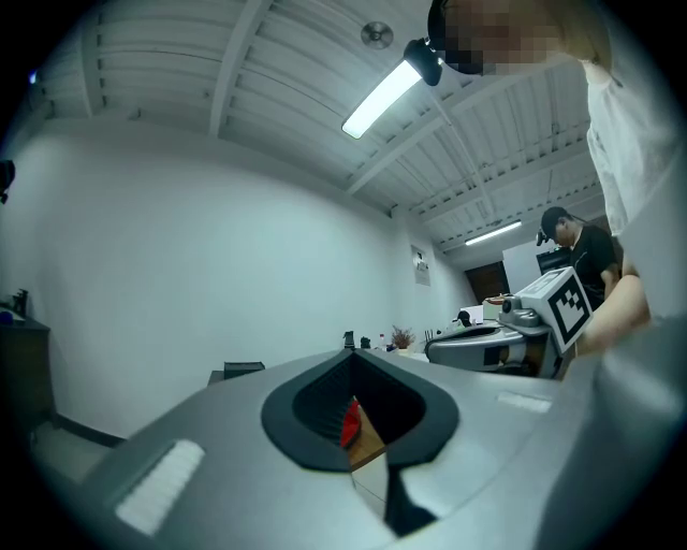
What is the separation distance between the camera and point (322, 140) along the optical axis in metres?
1.369

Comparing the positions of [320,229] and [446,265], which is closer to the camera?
[320,229]

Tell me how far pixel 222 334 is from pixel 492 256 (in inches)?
219.70

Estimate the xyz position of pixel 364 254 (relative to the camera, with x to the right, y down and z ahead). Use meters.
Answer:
(0.211, -0.217, 1.813)

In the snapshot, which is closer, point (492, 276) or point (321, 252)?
point (321, 252)

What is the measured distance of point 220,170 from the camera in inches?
39.48

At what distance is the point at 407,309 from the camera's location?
192.1 centimetres

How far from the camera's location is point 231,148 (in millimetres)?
1080

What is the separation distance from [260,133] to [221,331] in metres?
1.790

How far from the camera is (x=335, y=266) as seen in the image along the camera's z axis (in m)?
1.515

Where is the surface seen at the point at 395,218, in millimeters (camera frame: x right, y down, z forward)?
(767, -844, 2374)

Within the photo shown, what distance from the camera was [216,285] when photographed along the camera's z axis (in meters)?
0.887

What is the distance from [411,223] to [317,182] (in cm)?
154.9

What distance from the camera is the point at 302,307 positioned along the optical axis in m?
1.226

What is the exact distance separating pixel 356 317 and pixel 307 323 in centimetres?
51.4

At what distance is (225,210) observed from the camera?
39.49 inches

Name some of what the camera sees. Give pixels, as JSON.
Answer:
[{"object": "backpack", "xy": [349, 422]}]

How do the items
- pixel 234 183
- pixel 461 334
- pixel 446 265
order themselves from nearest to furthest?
1. pixel 461 334
2. pixel 234 183
3. pixel 446 265
